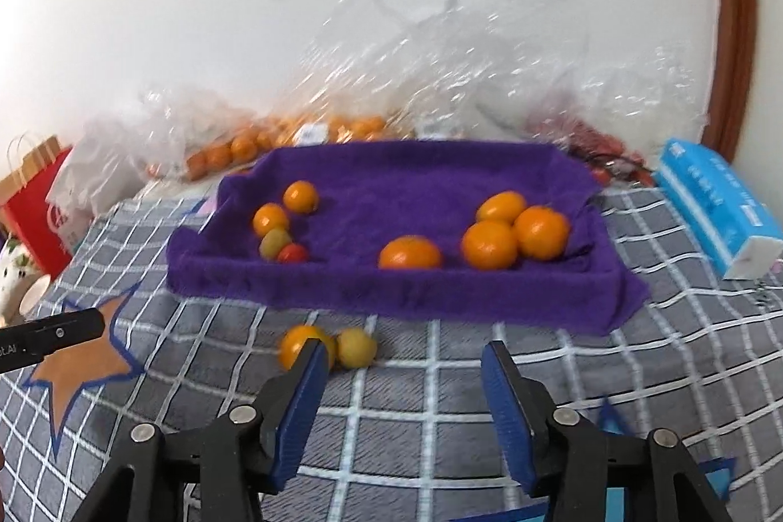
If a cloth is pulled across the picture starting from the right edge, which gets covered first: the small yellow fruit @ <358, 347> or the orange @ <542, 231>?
the orange

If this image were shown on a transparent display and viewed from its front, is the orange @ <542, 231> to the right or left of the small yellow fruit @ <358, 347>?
right

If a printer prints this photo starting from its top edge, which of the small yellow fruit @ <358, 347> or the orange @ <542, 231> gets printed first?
the orange

